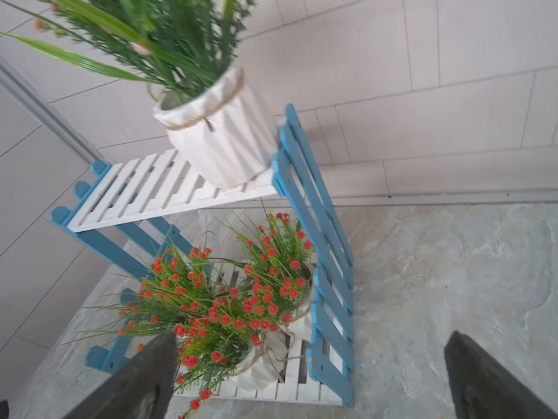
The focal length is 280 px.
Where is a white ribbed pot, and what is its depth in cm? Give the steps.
Location: (223, 128)
Edges: (182, 155), (262, 97)
Size in the image = sqrt((262 - 182)**2 + (155 - 97)**2) = 99 px
Actual size ~ 8.4 cm
Depth = focal length * actual size / size in the image = 280 * 8.4 / 99 = 23.8 cm
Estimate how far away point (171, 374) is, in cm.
8.9
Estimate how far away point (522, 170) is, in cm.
46.8
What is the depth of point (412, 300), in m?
0.42
